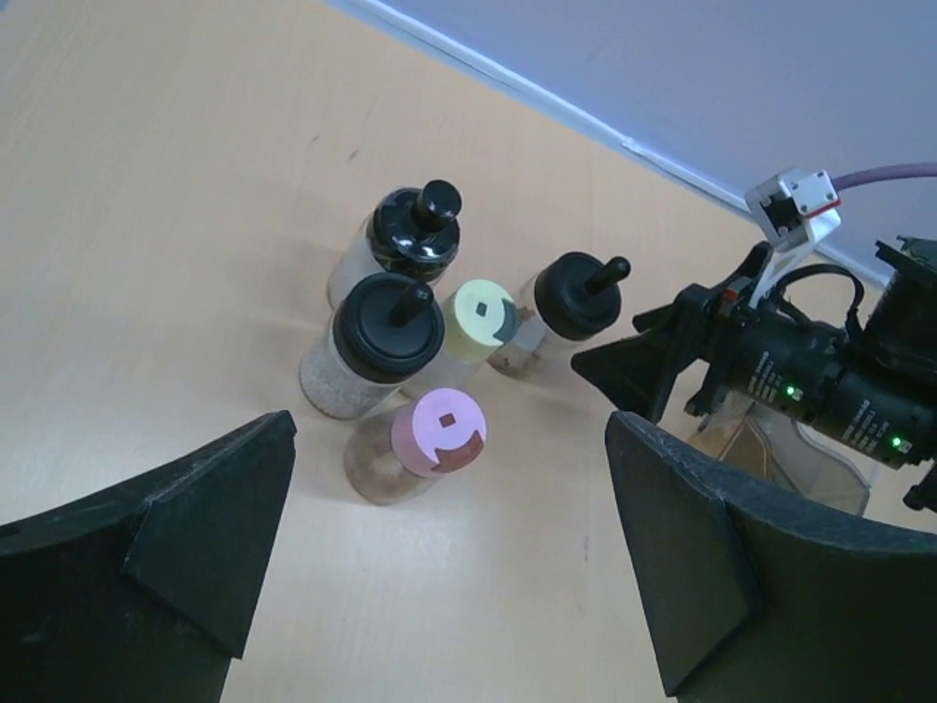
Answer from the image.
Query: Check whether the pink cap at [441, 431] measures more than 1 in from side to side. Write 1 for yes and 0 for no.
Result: 1
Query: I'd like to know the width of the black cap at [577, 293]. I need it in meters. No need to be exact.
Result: ~0.06 m.
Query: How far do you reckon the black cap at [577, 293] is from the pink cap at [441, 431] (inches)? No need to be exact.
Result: ~6 in.
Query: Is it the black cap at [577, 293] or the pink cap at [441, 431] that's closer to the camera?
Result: The pink cap.
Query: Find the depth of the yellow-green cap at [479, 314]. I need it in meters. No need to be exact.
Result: ~0.36 m.
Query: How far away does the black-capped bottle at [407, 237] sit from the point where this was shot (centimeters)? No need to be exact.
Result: ~34 cm.
